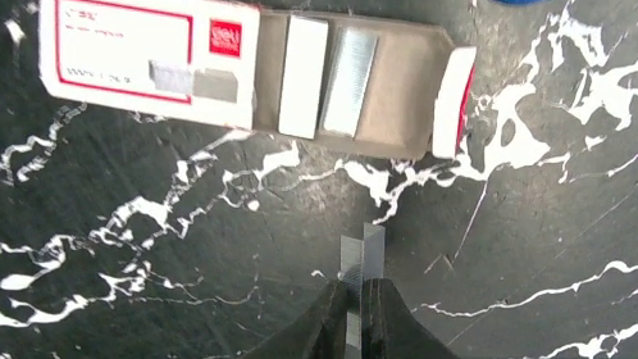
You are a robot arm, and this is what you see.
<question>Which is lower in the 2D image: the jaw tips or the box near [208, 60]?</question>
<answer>the jaw tips</answer>
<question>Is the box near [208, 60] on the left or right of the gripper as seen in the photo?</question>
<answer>left</answer>
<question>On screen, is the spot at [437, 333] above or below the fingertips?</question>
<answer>below</answer>
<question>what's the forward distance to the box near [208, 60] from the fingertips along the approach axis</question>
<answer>about 5.7 cm</answer>
